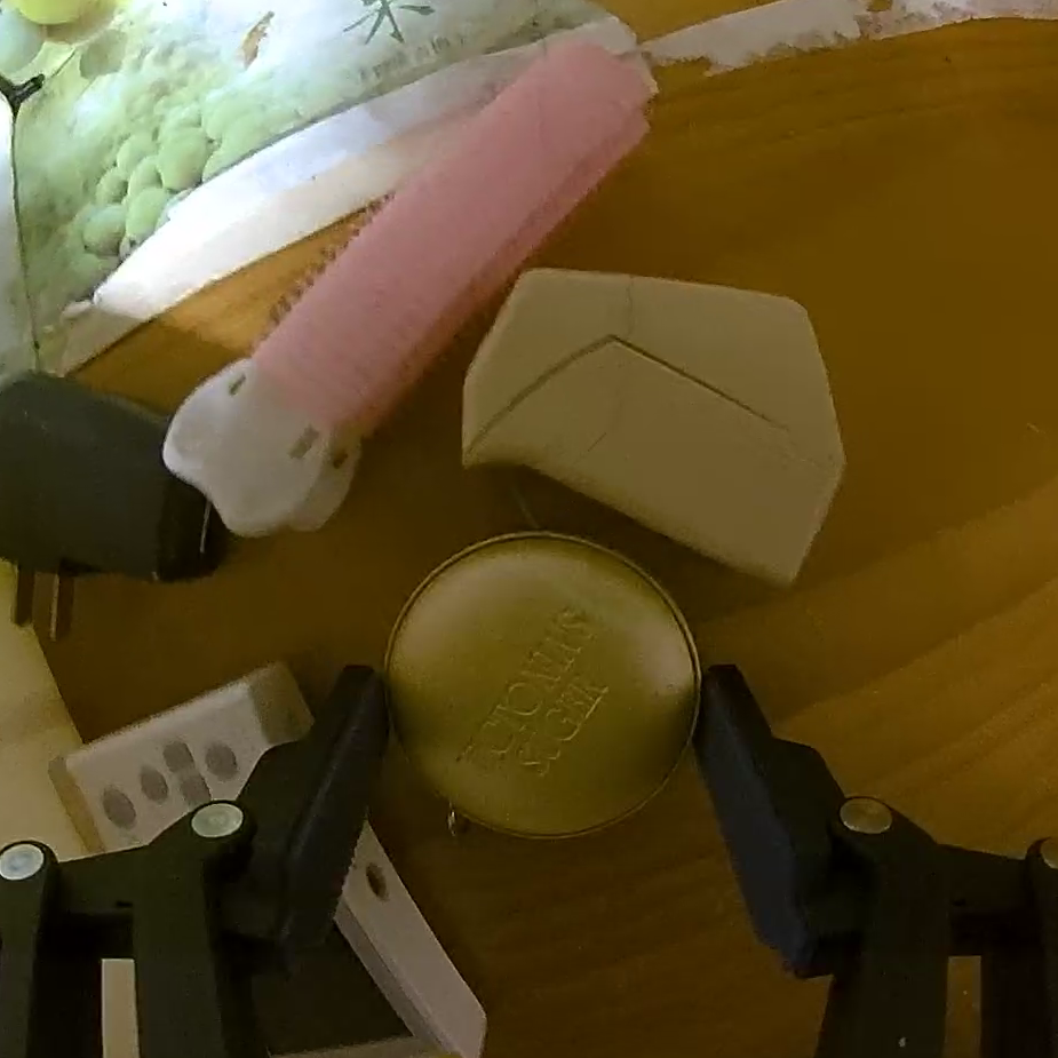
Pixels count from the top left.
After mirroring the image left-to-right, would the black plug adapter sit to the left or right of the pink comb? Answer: right
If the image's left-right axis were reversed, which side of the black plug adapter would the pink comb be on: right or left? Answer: left
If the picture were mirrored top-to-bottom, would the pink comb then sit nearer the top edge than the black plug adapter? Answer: no
